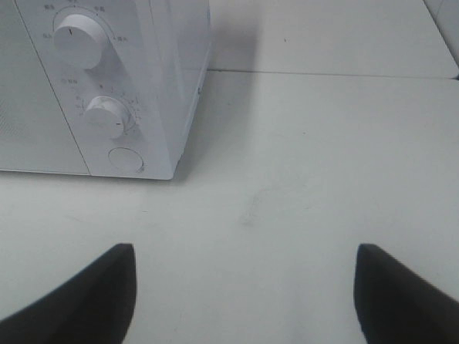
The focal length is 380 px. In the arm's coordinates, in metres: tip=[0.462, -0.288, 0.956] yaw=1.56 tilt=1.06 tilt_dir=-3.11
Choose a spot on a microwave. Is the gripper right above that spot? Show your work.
Microwave: at (102, 76)
Where the gripper would land: below the picture
Error right in the picture ≈ -0.126 m
Error up in the picture ≈ 0.222 m
Picture right, in the arm's axes = (cos(yaw), sin(yaw)) = (cos(1.56), sin(1.56)) = (0.011, 1.000)
Picture up, in the arm's axes = (-sin(yaw), cos(yaw)) = (-1.000, 0.011)
Move = error right · picture right + error up · picture up = -0.126 · (0.011, 1.000) + 0.222 · (-1.000, 0.011) = (-0.223, -0.124) m
Goal = tip + move = (0.462, -0.288) + (-0.223, -0.124) = (0.239, -0.412) m
Distance to move = √((-0.223)² + (-0.124)²) = 0.255 m
Lined up (within 0.02 m)? 0.255 ≥ 0.02, so no
